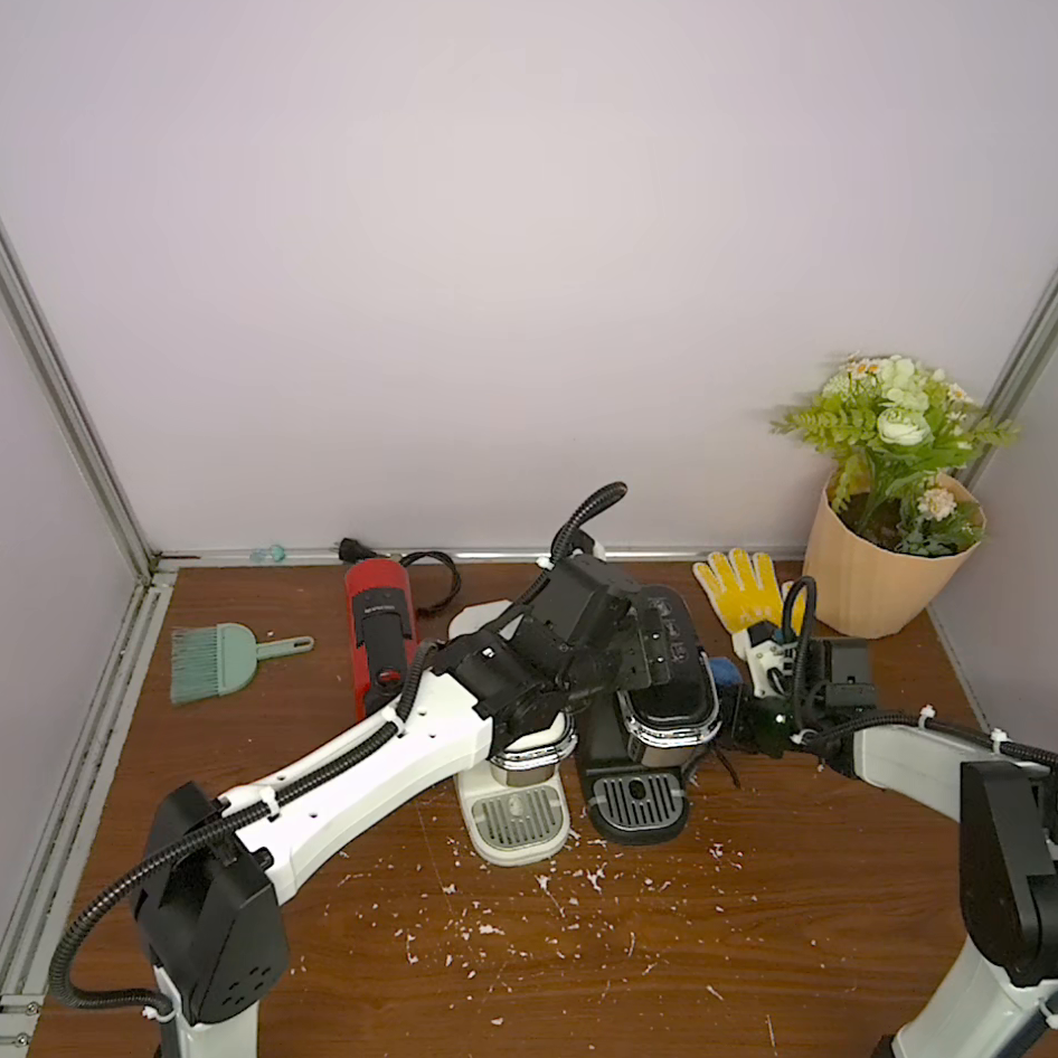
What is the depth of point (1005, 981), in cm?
51.7
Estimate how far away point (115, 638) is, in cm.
121.6
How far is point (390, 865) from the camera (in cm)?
92.6
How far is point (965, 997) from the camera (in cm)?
57.3
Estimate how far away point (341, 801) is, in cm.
49.2
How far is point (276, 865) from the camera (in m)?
0.463
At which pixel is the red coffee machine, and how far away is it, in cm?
(383, 606), 91.3 cm
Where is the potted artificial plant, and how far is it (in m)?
(900, 509), 1.054 m
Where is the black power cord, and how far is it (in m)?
(348, 549), 1.246 m
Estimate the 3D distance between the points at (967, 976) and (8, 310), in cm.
113.0
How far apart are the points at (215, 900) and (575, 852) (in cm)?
55.5
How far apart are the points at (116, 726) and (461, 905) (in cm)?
53.0
